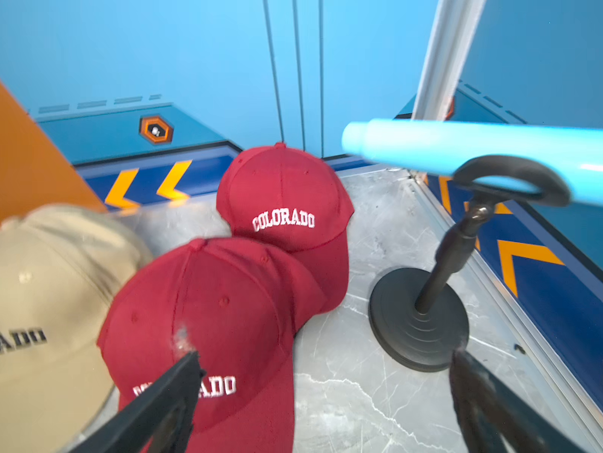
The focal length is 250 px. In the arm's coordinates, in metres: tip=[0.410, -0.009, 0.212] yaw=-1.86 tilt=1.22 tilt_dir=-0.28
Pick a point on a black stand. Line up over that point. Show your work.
Black stand: at (417, 313)
Where the gripper would land: (332, 433)
Offset right in the picture: about 0.099 m
Offset up in the picture: about 0.101 m
Picture right, in the arm's axes = (cos(yaw), sin(yaw)) = (cos(-1.86), sin(-1.86)) = (-0.285, -0.958)
Picture up, in the arm's axes = (-sin(yaw), cos(yaw)) = (0.958, -0.285)
Move = offset right * picture right + offset up * picture up = 0.099 * (-0.285, -0.958) + 0.101 * (0.958, -0.285) = (0.069, -0.124) m
Target = tip + move = (0.410, -0.009) + (0.069, -0.124) = (0.479, -0.133) m
Distance to move = sqrt(0.069^2 + (-0.124)^2) = 0.142 m
Lined up to begin with (within 0.02 m)? 0.142 >= 0.02, so no
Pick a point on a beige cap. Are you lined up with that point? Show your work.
Beige cap: at (53, 265)
Where the gripper would land: (332, 433)
Offset right in the picture: about -0.280 m
Offset up in the picture: about 0.115 m
Picture right, in the arm's axes = (cos(yaw), sin(yaw)) = (cos(-1.86), sin(-1.86)) = (-0.285, -0.958)
Picture up, in the arm's axes = (-sin(yaw), cos(yaw)) = (0.958, -0.285)
Move = offset right * picture right + offset up * picture up = -0.280 * (-0.285, -0.958) + 0.115 * (0.958, -0.285) = (0.190, 0.235) m
Target = tip + move = (0.410, -0.009) + (0.190, 0.235) = (0.600, 0.226) m
Distance to move = sqrt(0.190^2 + 0.235^2) = 0.302 m
Lined up (within 0.02 m)? 0.302 >= 0.02, so no
